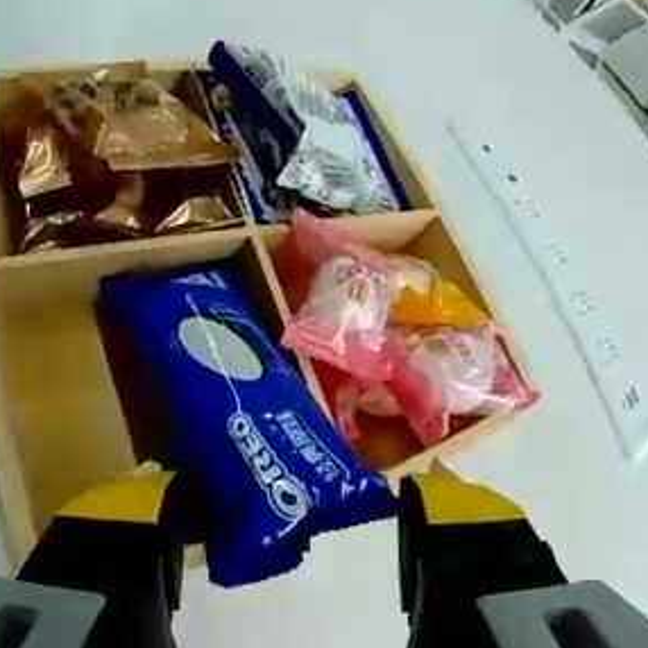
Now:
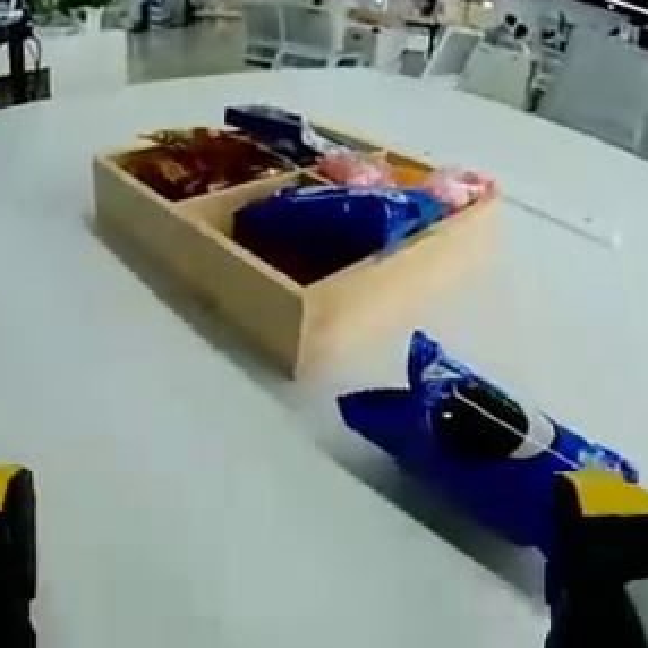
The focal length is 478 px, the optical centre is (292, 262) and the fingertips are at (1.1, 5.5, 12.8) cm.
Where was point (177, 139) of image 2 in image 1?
[71, 104]
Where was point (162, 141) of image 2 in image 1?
[56, 97]
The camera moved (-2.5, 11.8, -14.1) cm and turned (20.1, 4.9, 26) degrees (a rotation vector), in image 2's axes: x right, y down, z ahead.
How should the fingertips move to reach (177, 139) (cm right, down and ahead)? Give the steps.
In image 1: (71, 104)
Lens distortion: noticeable, but triangulation still works here
Corrected for the turn = (71, 104) rotated by (-20.1, -4.9, -26) degrees = (13, 393)
Shift in y = 393 − 139 = 254 px
Pixels from centre = 393 − 262 = 131 px
Depth = (focal length × move down − pixels from centre × move ahead) ÷ shift = (478 × 11.8 − 131 × (-14.1)) ÷ 254 = (5640.4 − (-1847.1)) ÷ 254 = 7487.5 ÷ 254 = 29.5 cm
Right of the camera ≈ -7.4 cm
Down from the camera ≈ -8.0 cm
Offset = (right, down, depth) − fingertips = (-7.4, -8.0, 29.5) − (1.1, 5.5, 12.8) = (-8.5, -13.5, 16.7) cm
Would closing now pinch that exact spot? no
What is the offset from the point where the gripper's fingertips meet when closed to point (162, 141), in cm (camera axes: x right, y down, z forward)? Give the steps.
In image 1: (56, 97)
Lens distortion: noticeable, but triangulation still works here
Corrected for the turn = (56, 97) rotated by (-20.1, -4.9, -26) degrees = (-4, 393)
Shift in y = 393 − 141 = 252 px
Pixels from centre = 393 − 262 = 131 px
Depth = (focal length × move down − pixels from centre × move ahead) ÷ shift = (478 × 11.8 − 131 × (-14.1)) ÷ 252 = (5640.4 − (-1847.1)) ÷ 252 = 7487.5 ÷ 252 = 29.7 cm
Right of the camera ≈ -8.5 cm
Down from the camera ≈ -7.9 cm
Offset = (right, down, depth) − fingertips = (-8.5, -7.9, 29.7) − (1.1, 5.5, 12.8) = (-9.6, -13.4, 16.9) cm
Would closing now pinch that exact spot? no
